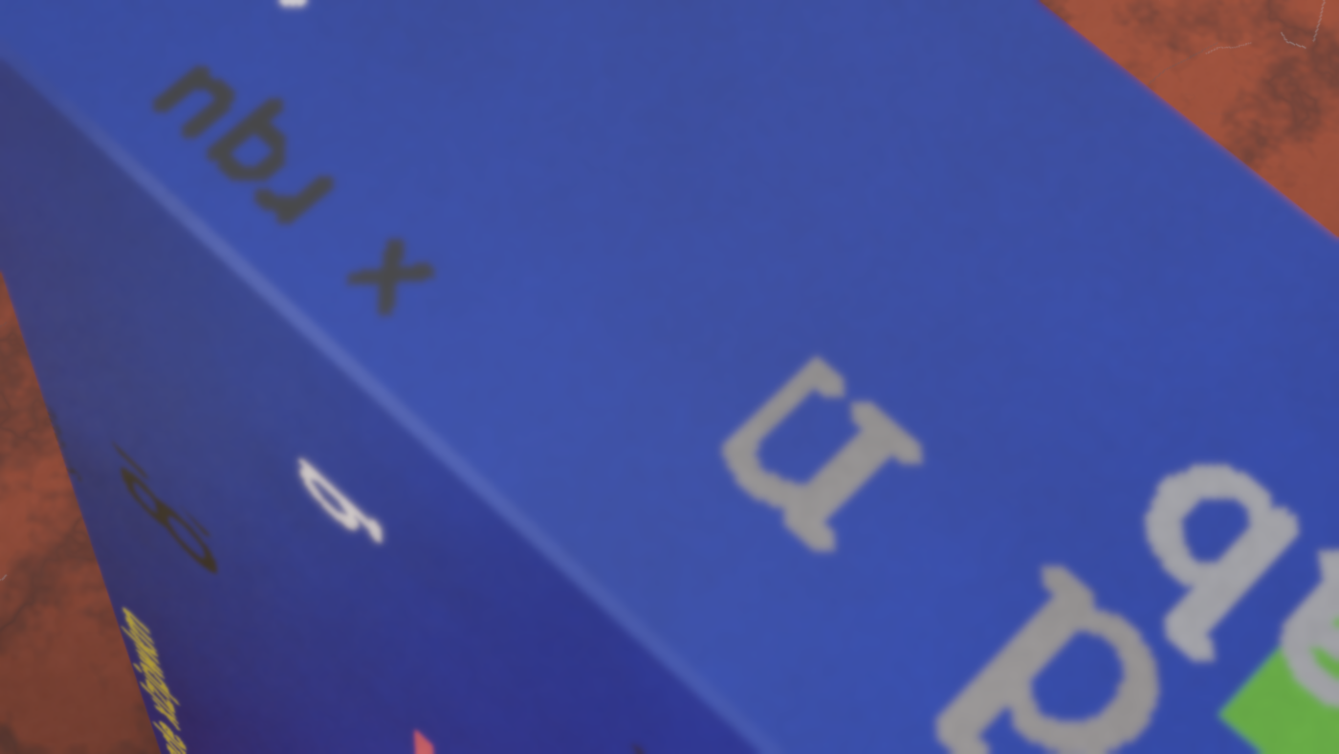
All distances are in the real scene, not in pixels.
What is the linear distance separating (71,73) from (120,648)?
0.938 ft

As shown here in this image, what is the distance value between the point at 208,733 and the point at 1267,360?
0.166 metres

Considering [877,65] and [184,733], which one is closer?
[877,65]

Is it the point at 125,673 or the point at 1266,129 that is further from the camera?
the point at 1266,129

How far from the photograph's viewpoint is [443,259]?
182 mm

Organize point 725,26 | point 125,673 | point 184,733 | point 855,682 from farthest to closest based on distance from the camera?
1. point 125,673
2. point 184,733
3. point 725,26
4. point 855,682

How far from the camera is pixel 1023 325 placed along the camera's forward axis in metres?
0.183

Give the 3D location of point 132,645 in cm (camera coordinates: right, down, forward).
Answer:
(-6.1, 3.1, 31.1)

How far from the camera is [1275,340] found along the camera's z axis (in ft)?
0.603

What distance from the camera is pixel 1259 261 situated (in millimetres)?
186

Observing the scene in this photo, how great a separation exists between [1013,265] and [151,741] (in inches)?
11.72

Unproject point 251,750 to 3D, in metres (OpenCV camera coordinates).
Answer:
(-0.046, 0.041, 0.301)

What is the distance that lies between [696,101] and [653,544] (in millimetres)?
33

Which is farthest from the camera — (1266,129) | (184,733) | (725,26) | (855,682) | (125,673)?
(1266,129)

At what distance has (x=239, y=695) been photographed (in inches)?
11.17

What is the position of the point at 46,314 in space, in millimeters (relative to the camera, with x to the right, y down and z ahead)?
(-53, -5, 230)

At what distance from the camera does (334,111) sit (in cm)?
18.7

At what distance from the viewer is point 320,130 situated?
0.610 feet

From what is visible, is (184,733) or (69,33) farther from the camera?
(184,733)

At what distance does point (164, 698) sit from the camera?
0.320 meters

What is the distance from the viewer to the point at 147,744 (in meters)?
0.453

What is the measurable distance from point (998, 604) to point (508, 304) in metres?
0.038
